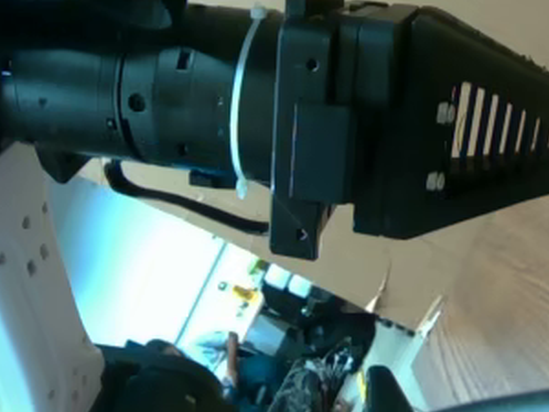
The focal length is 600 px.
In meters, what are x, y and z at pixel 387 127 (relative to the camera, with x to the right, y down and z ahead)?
(0.032, -0.022, 0.166)

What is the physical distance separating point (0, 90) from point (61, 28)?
0.098 ft

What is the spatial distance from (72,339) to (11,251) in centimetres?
8.0

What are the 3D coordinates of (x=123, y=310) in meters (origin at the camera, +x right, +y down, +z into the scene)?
(-1.024, 0.718, 4.351)

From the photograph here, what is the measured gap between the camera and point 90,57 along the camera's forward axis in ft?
0.625

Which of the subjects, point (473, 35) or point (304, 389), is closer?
point (304, 389)

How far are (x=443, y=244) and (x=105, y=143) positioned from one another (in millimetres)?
855

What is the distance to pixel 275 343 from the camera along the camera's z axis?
4.049m

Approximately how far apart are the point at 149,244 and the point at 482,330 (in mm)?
3594

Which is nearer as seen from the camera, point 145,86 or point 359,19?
point 359,19

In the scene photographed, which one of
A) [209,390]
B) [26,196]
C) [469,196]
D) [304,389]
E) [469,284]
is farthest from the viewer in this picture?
[469,284]

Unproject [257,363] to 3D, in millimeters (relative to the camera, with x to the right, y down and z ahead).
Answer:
(-94, 989, 3856)

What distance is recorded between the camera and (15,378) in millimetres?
308

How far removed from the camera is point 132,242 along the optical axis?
424.3 cm

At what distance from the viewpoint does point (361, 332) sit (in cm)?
382.4

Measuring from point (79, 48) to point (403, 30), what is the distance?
103 millimetres

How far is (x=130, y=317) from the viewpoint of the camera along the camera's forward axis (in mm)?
4358

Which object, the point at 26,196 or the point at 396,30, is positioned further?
the point at 26,196

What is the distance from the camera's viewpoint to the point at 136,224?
13.812ft

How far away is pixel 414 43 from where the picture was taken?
156mm

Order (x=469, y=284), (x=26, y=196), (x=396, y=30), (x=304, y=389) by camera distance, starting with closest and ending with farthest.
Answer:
(x=304, y=389) → (x=396, y=30) → (x=26, y=196) → (x=469, y=284)

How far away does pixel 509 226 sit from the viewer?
0.880m

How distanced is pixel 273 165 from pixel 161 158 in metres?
0.047
